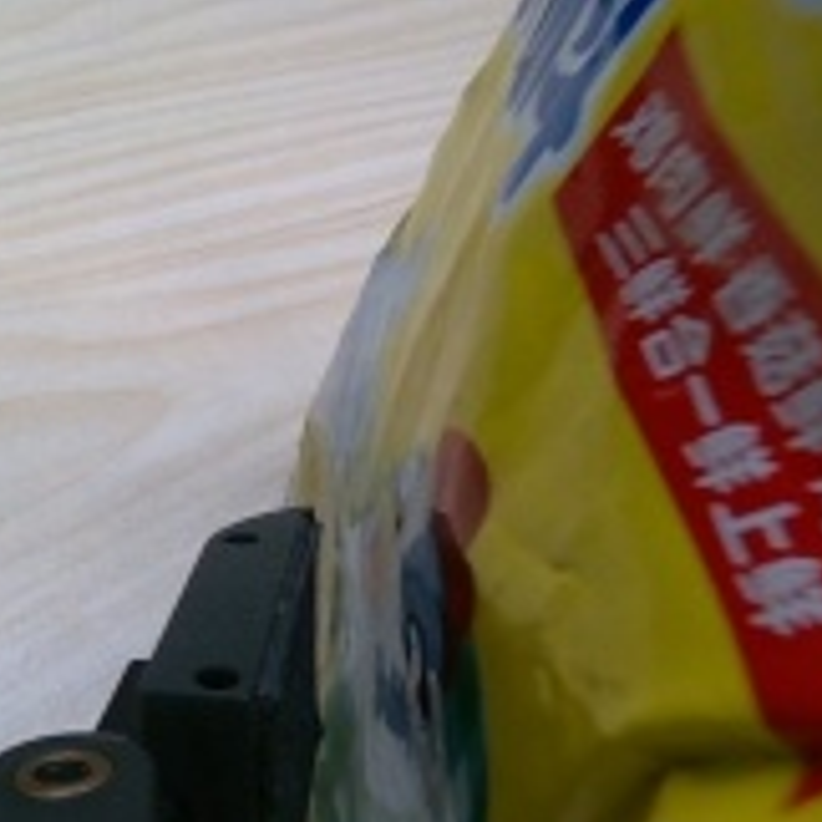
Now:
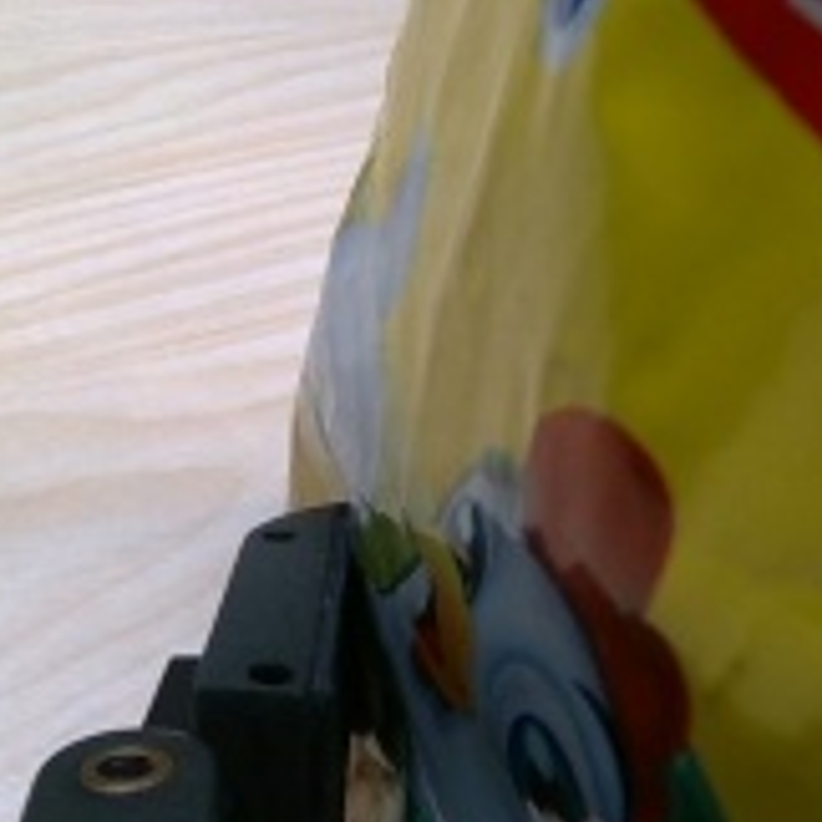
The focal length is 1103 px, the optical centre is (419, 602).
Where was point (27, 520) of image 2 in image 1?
out of view
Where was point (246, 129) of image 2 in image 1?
[169, 59]
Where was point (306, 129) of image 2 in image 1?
[227, 61]
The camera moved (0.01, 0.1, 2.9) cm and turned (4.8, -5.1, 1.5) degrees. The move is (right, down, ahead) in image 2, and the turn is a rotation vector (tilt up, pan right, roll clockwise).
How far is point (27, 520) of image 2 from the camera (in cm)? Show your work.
Match in image 1: out of view, so can't triangulate
Depth ≈ 16.4 cm
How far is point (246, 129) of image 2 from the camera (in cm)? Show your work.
Match in image 1: (169, 59)
Lens distortion: small
Without the rotation = (169, 59) rotated by (-4.8, 5.1, -1.5) degrees = (265, 182)
Shift in y = 182 - 129 = 53 px
Pixels from centre = 182 - 602 = -420 px
Depth = (focal length · move down - pixels from centre · move ahead) / shift = (1103 · 0.1 - (-420) · 2.9) / 53 = (110.3 - (-1218)) / 53 = 1328.3 / 53 = 25.1 cm
